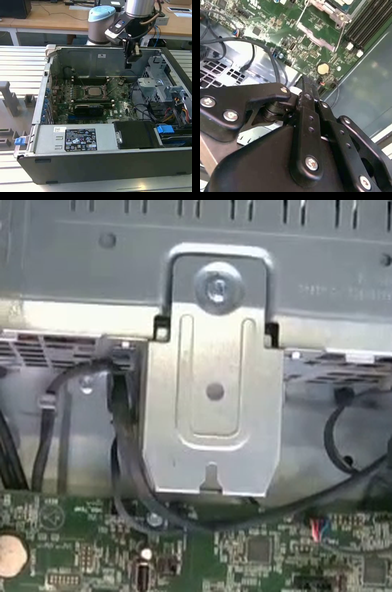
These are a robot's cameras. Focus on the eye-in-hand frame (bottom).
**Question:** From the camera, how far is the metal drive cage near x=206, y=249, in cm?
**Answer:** Its depth is about 21.2cm.

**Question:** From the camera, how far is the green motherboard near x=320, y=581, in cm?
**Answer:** Its depth is about 29.0cm.

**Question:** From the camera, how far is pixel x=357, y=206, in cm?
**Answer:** Its depth is about 22.4cm.

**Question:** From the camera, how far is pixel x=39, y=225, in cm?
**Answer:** Its depth is about 20.0cm.

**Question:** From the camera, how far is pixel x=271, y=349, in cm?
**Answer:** Its depth is about 21.3cm.

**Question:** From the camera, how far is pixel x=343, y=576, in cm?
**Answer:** Its depth is about 29.4cm.

